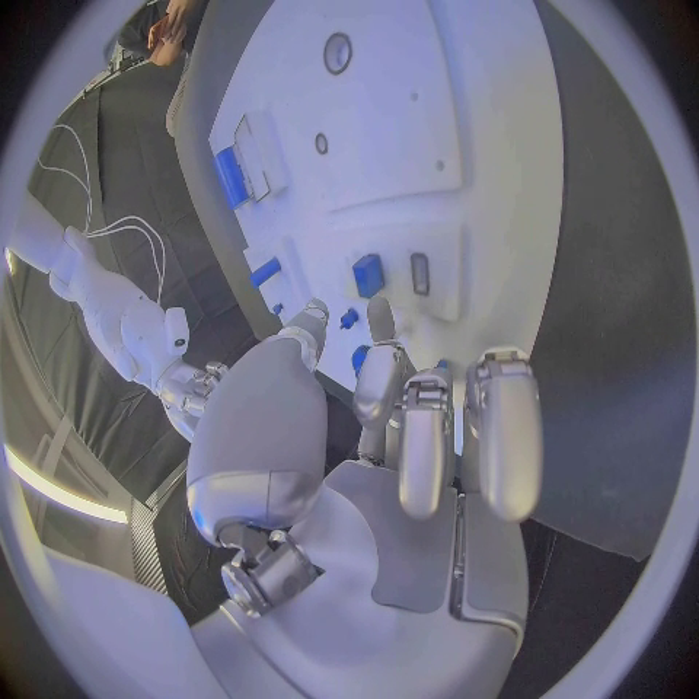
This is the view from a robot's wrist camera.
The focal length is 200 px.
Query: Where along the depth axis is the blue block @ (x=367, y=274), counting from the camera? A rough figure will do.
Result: 130 millimeters
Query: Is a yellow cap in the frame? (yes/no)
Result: No
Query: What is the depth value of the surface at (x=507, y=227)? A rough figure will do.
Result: 74 millimeters
